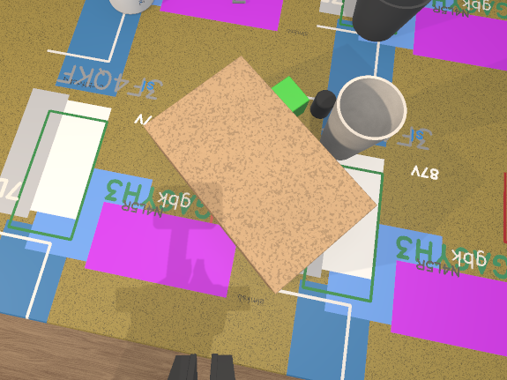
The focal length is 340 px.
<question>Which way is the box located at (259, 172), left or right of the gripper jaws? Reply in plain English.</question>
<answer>With the gripper as reference, the box located at (259, 172) sits to the right.</answer>
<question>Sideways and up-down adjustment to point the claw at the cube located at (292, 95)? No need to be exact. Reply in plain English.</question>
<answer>The alignment correction needed for the cube located at (292, 95) in the gripper's frame is 8 centimeters to the right and 10 centimeters up.</answer>
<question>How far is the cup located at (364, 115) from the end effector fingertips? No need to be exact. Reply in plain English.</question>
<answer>The gap between the jaw tips and the cup located at (364, 115) is about 35 centimeters.</answer>
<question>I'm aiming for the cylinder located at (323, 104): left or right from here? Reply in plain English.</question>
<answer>Relative to the end effector, the cylinder located at (323, 104) falls on the right.</answer>
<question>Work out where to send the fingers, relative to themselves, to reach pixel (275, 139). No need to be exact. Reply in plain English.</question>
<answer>The end effector reaches pixel (275, 139) with its fingertips after moving 6 centimeters to the right, 5 centimeters up and 26 centimeters forward.</answer>
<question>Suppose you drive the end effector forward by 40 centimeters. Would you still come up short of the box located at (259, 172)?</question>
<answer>No</answer>
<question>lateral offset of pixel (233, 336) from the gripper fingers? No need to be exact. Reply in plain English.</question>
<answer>The lateral shift required before the jaws line up with pixel (233, 336) is 1 centimeter to the right.</answer>
